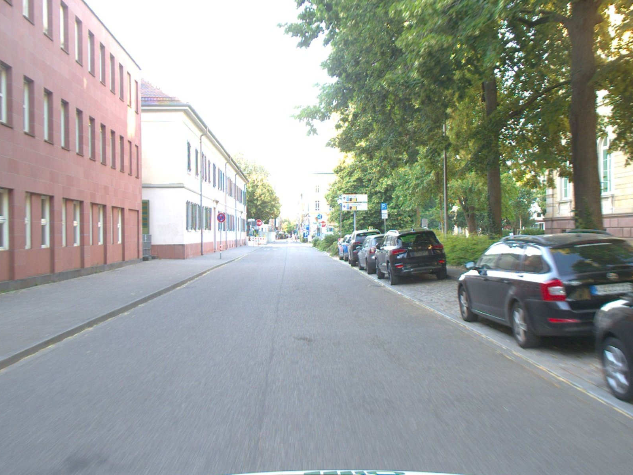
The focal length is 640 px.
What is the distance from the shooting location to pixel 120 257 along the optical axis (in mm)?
27989

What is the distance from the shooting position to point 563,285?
801 cm

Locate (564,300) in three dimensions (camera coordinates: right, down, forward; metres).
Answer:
(3.07, 0.74, 7.88)

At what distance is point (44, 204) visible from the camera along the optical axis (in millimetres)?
19534

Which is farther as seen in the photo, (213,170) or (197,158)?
(213,170)

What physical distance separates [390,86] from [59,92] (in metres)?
12.2

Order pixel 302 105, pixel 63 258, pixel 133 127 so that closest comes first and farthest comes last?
pixel 302 105, pixel 63 258, pixel 133 127

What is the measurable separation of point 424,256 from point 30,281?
11.4 metres

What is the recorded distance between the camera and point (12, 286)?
16.5 meters

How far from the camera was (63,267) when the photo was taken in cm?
2031

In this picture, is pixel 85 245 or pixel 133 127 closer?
pixel 85 245

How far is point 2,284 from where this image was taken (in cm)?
1587

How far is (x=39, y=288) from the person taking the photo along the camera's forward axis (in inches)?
686

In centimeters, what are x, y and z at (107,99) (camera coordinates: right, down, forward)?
(-841, -529, 2568)

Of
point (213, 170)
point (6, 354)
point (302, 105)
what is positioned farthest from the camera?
point (213, 170)

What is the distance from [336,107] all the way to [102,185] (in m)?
11.3

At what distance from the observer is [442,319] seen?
11.7 metres

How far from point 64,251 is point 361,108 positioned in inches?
408

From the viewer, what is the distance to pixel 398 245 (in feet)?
64.9

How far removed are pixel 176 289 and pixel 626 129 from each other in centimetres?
1510

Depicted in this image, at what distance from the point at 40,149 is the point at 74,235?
4.13m

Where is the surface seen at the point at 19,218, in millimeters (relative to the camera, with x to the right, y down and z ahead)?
(-7833, -474, 16906)

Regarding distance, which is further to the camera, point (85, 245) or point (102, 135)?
point (102, 135)
